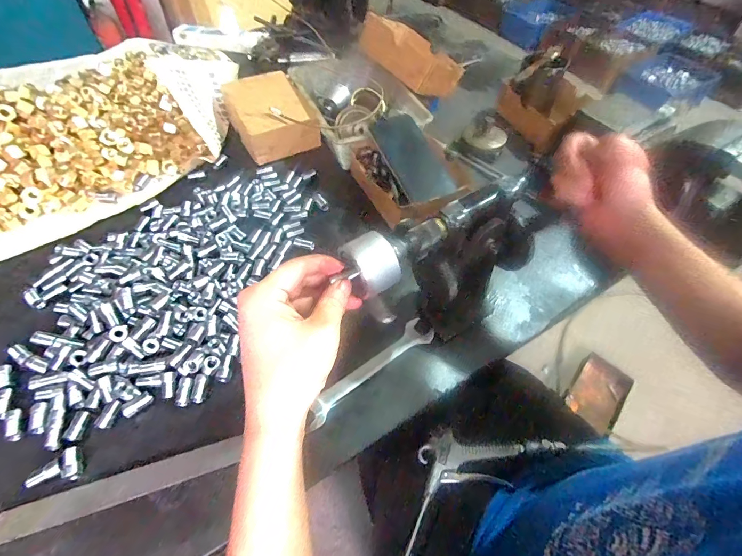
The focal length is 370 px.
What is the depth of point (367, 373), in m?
0.402
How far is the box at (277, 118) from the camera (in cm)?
63.3
